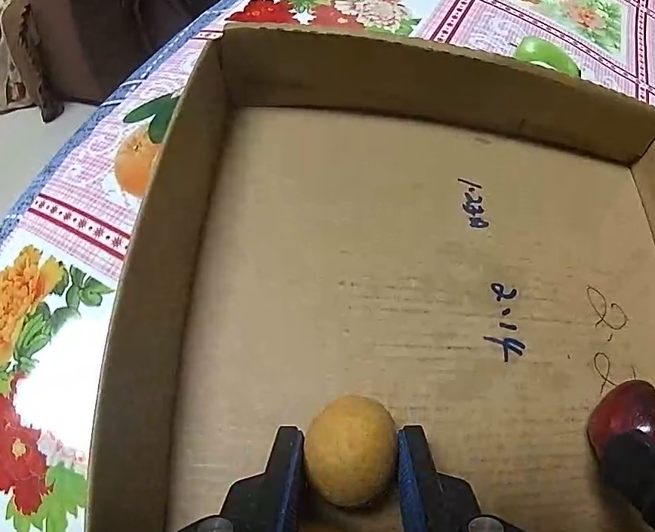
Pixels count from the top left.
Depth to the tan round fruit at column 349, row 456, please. Estimated at 103mm.
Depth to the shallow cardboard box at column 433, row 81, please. Estimated at 174mm.
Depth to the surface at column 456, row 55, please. Estimated at 163mm.
